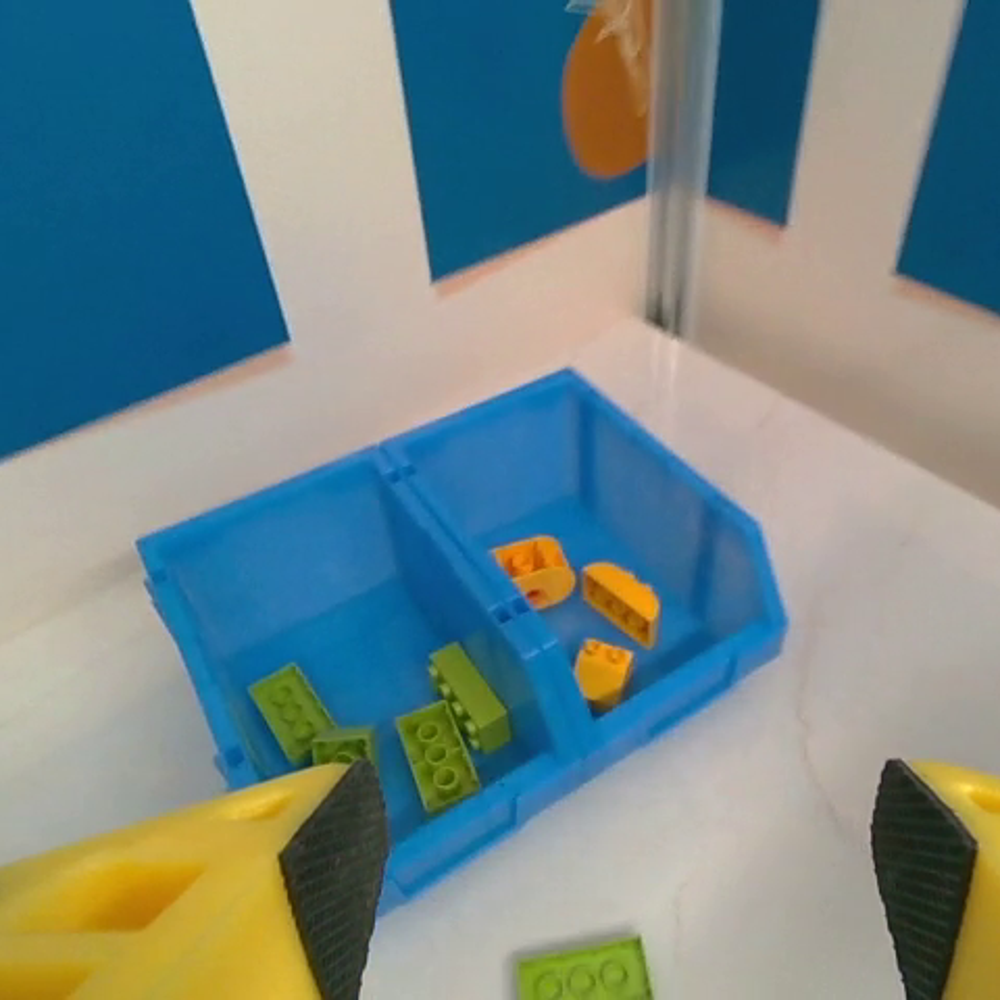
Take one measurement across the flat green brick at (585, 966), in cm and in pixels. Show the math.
Real size ≈ 6.6 cm
Opposite edges: (513, 966), (646, 966)
Apparent size = 646 − 513 = 133 px
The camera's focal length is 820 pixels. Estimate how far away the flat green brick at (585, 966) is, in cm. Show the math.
Depth = focal length × real size ÷ apparent size = 820 × 6.6 ÷ 133 = 40.7 cm
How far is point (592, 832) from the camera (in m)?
0.462
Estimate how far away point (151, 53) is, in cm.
44.9
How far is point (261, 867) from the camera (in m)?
0.067
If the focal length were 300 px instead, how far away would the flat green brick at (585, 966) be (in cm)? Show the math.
Depth = focal length × real size ÷ apparent size = 300 × 6.6 ÷ 133 = 14.9 cm
